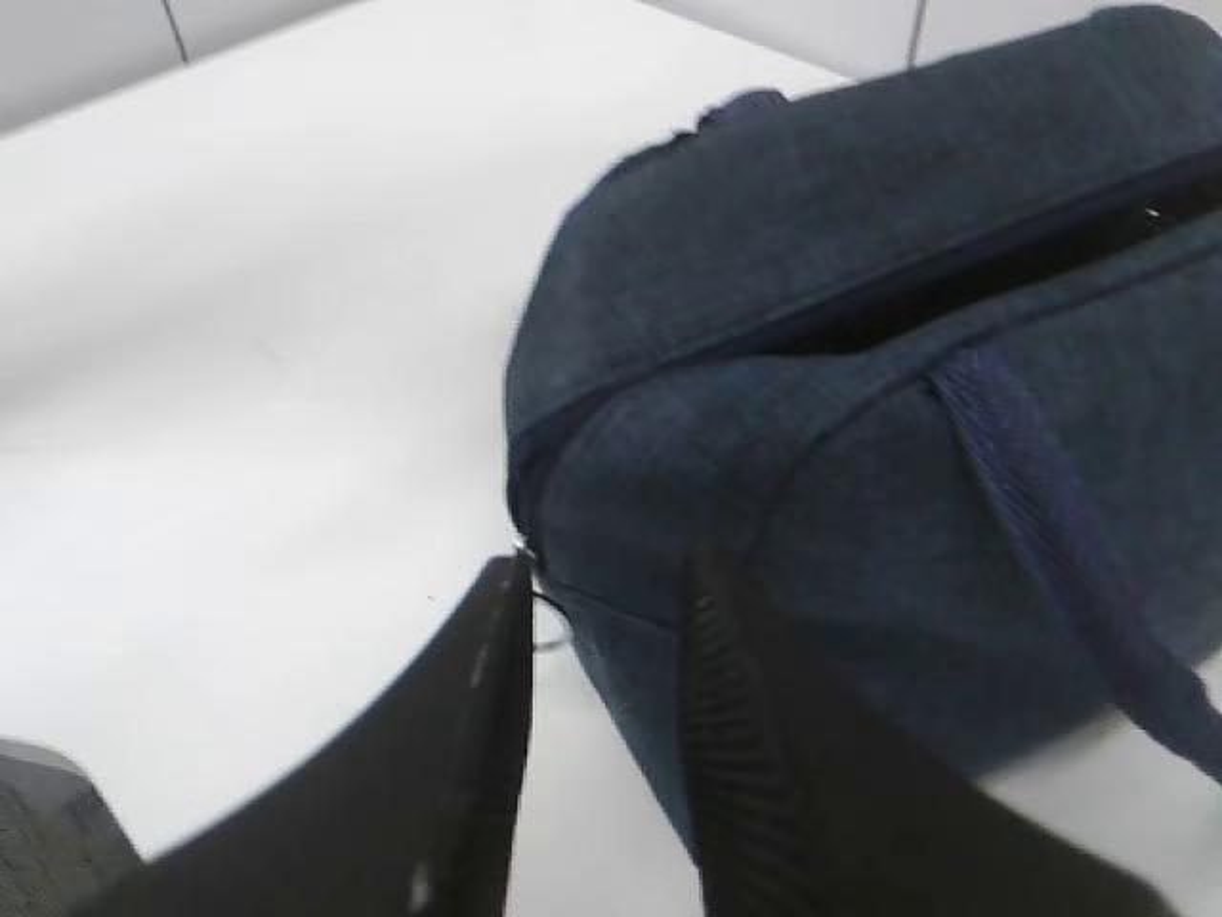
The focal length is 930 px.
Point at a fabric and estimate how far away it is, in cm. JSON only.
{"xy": [673, 421], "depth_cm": 19.6}
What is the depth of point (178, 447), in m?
0.423
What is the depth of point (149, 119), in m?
0.655
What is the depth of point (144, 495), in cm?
40.4
